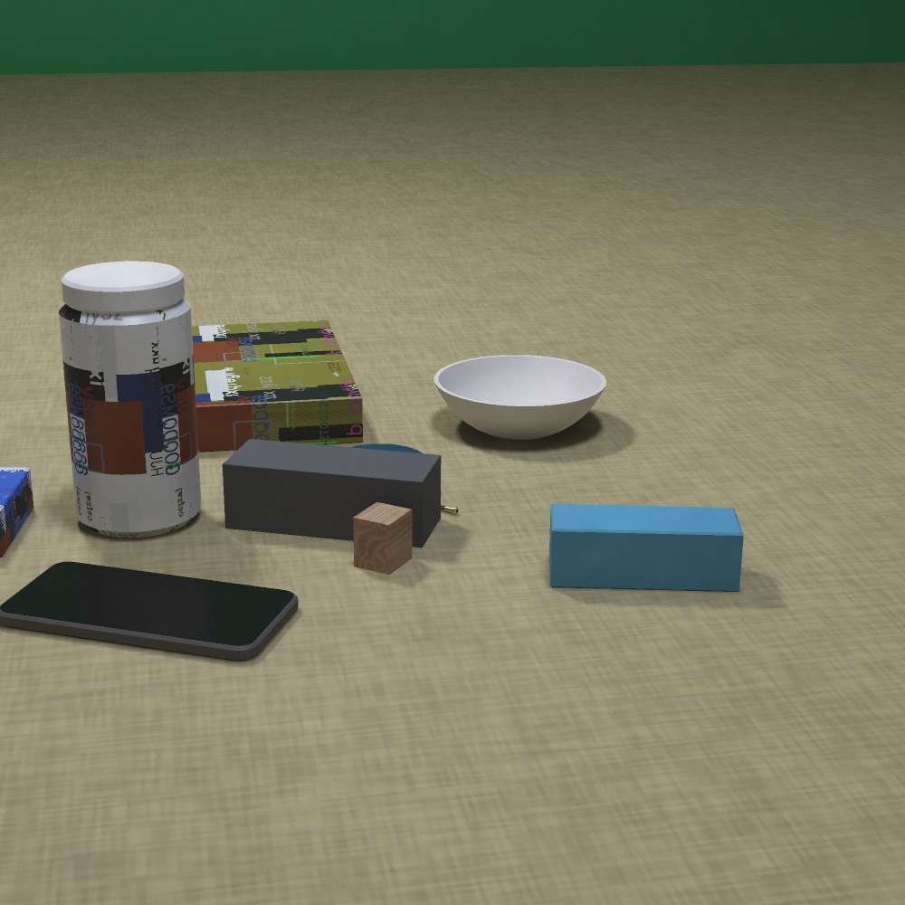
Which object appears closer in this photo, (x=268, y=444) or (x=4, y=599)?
(x=4, y=599)

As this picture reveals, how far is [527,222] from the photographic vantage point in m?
1.728

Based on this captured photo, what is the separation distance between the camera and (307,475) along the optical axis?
85.6 centimetres

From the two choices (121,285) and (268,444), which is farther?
(268,444)

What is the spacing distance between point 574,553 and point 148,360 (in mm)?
255

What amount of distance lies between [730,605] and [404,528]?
0.181 meters

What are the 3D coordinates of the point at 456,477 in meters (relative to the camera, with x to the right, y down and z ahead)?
(0.003, 0.016, 0.960)

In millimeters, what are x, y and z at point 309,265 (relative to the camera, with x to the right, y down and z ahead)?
(-144, -188, 1515)

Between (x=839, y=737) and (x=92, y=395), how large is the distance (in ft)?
1.428

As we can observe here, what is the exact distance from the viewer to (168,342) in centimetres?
83.3

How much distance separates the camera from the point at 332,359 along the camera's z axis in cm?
109.1

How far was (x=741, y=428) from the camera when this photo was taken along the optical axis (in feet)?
3.457

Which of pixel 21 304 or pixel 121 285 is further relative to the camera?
pixel 21 304

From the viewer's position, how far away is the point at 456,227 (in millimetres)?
1697

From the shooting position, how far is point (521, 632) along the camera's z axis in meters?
0.757

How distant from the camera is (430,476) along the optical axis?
85.9 centimetres

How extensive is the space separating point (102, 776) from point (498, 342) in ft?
2.263
